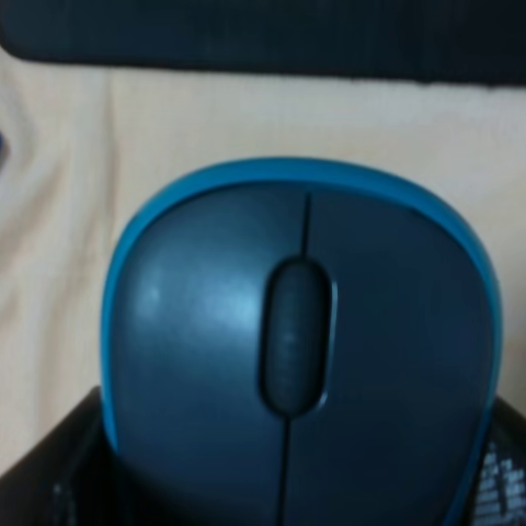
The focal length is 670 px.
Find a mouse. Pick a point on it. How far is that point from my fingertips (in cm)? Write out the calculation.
Where the fingertips would meet: at (273, 430), depth ≈ 12.0 cm
Mouse: at (301, 351), depth ≈ 9.2 cm
Ahead = object depth − fingertip depth = 9.2 − 12.0 = -2.8 cm
Right of the fingertips ≈ 0.3 cm
Down from the fingertips ≈ -1.8 cm
Distance = √(ahead² + right² + down²) = √((-2.8)² + 0.3² + (-1.8)²) = 3.3 cm
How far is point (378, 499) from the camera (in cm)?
9.7
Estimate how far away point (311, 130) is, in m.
0.273
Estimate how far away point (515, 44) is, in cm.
25.1
